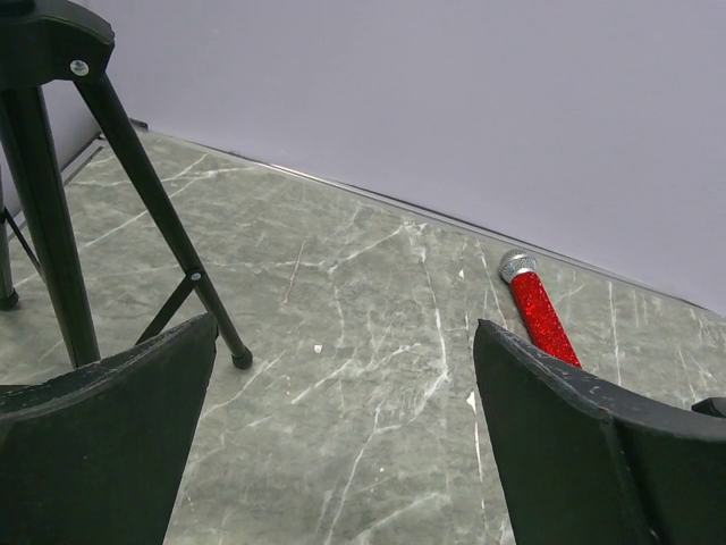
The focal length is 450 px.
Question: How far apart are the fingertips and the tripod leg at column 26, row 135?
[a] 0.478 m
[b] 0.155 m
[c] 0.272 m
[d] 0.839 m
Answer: [b] 0.155 m

